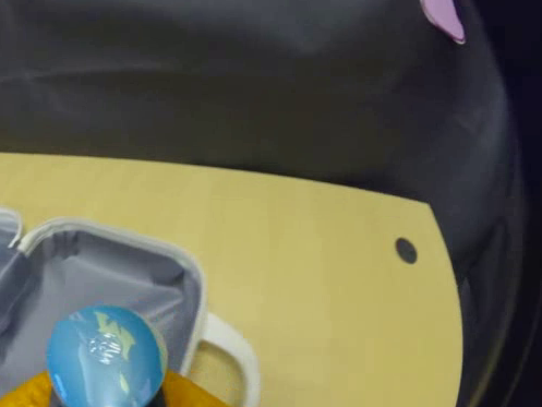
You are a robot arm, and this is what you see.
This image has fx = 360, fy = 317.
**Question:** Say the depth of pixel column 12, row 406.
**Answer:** About 72 millimetres

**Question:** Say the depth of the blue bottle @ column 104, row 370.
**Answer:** About 77 millimetres

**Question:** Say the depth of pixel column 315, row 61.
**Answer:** About 559 millimetres

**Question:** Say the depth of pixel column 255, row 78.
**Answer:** About 568 millimetres

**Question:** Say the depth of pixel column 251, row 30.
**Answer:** About 517 millimetres

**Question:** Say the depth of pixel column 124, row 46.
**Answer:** About 479 millimetres

